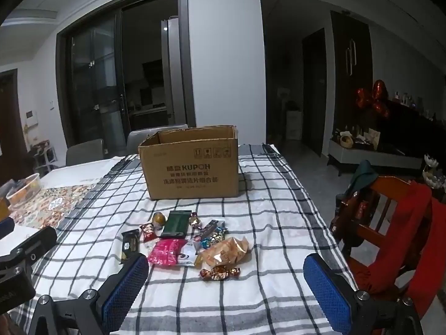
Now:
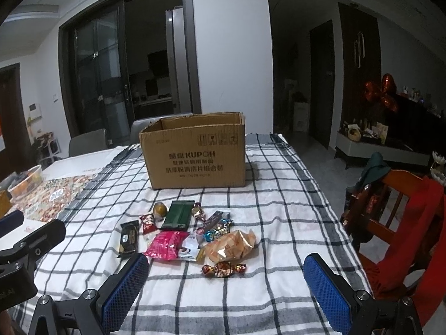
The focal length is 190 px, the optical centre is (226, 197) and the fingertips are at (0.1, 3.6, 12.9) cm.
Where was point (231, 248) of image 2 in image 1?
[226, 253]
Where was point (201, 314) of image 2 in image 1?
[200, 313]
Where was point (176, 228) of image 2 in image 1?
[175, 236]
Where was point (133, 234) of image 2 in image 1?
[134, 242]
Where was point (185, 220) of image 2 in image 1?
[183, 229]
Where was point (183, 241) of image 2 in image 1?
[181, 248]
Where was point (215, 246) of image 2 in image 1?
[212, 252]
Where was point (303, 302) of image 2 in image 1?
[293, 301]
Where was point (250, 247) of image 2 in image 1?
[244, 252]
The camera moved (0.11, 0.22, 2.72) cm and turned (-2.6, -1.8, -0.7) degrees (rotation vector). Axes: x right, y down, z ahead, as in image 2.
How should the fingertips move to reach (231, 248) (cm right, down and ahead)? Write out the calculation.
Match in image 1: (226, 253)
Lens distortion: small
With the camera's turn undone = (226, 253) rotated by (2.6, 1.8, 0.7) degrees = (231, 244)
Shift in y = 244 - 248 = -4 px, too small to triangulate
Depth ~ 25.3 cm
Right of the camera = (x - centre x) * depth / focal length = (231 - 226) * 25.3 / 190 = 0.7 cm
Down from the camera = (y - centre y) * depth / focal length = (248 - 197) * 25.3 / 190 = 6.8 cm
Offset = (right, down, depth) - fingertips = (0.7, 6.8, 25.3) - (0.1, 3.6, 12.9) = (0.6, 3.2, 12.4) cm
If I closed now, would that point be between the fingertips? no
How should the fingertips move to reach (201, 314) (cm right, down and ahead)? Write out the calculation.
Match in image 1: (200, 313)
Lens distortion: too large to triangulate
Depth ~ 20.4 cm
Right of the camera ~ -3.1 cm
Down from the camera ~ 14.5 cm
Offset = (right, down, depth) - fingertips = (-3.1, 14.5, 20.4) - (0.1, 3.6, 12.9) = (-3.2, 10.9, 7.5) cm
If I closed now, would that point be between the fingertips? no
